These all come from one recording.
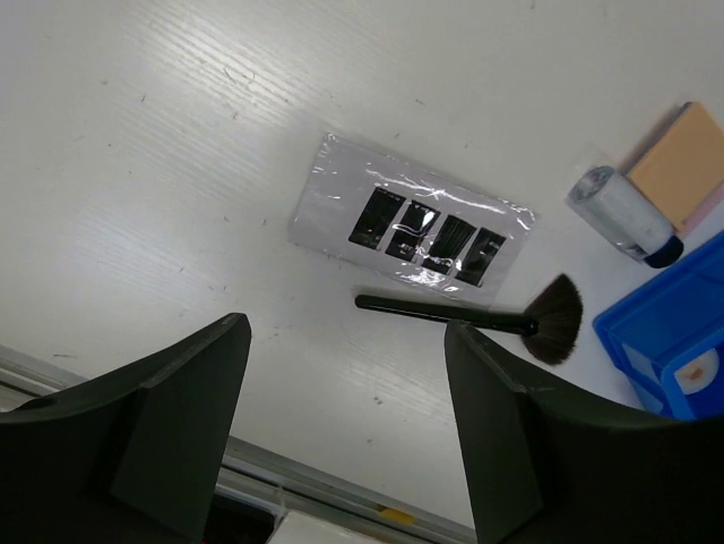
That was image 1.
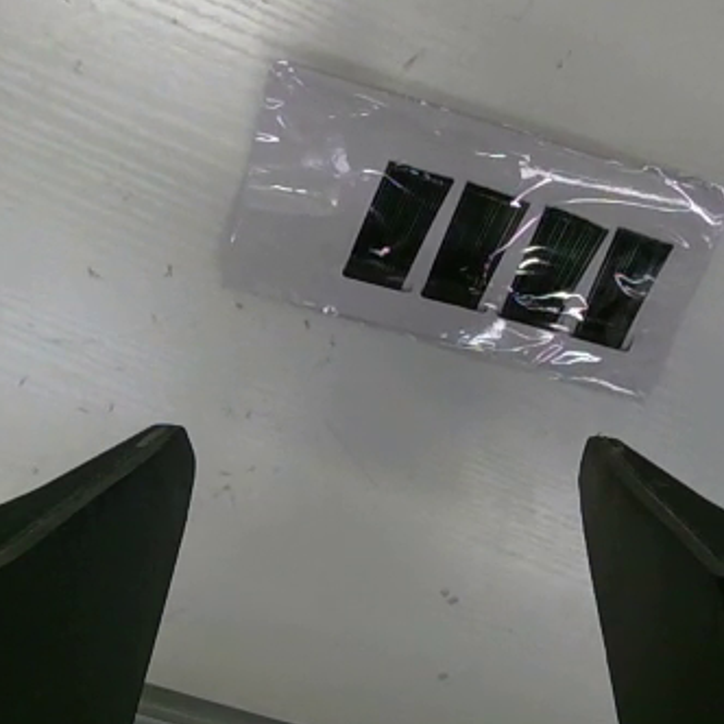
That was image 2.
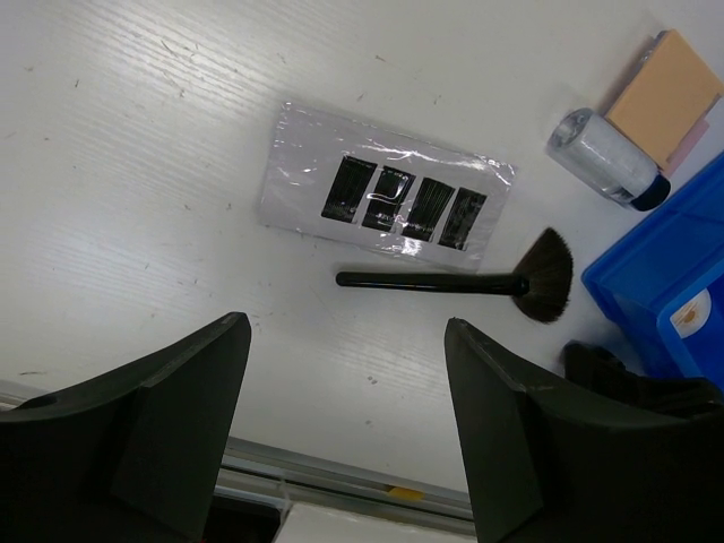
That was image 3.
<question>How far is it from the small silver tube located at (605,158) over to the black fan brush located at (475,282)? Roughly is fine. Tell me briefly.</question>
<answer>They're about 5 inches apart.</answer>
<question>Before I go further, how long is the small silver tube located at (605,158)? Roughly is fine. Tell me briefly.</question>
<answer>Around 4 inches long.</answer>
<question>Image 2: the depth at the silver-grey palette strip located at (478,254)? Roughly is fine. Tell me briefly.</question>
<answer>The depth is 12 inches.</answer>
